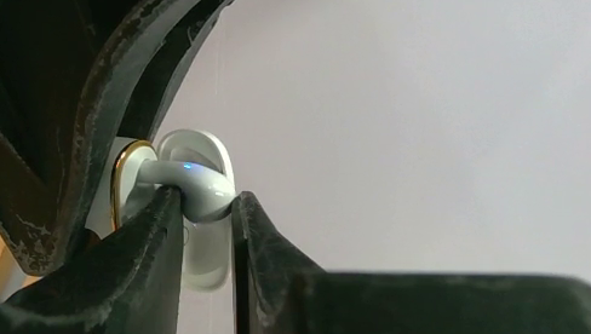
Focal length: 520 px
Q: What's the distance to the spot at (323, 85) from the camera position?
A) 62.9 cm
B) 247.9 cm
C) 124.8 cm
D) 492.3 cm
A: A
Q: Which one's further back, the spot at (46, 163) or the spot at (413, 171)?
A) the spot at (413, 171)
B) the spot at (46, 163)
A: A
Q: How far is the spot at (97, 107) from me, looking through this camera?
A) 20.2 cm
B) 9.3 cm
C) 43.9 cm
D) 95.2 cm
A: B
Q: What's the length of the vector from the spot at (275, 82) to the spot at (323, 85)?
A) 5.8 cm
B) 3.7 cm
C) 9.3 cm
A: A
